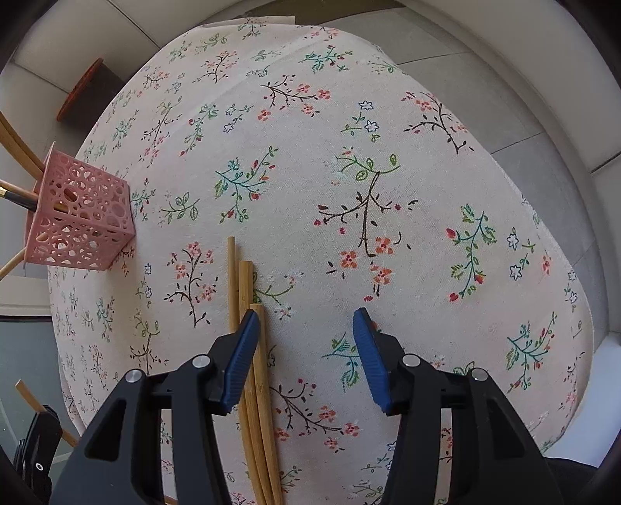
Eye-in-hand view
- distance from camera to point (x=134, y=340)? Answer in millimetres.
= 161
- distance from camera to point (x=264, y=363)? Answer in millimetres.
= 127
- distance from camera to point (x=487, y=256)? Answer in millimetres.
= 105
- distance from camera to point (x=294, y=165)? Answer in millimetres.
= 138
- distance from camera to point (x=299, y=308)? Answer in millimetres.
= 129
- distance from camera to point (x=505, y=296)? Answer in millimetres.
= 100
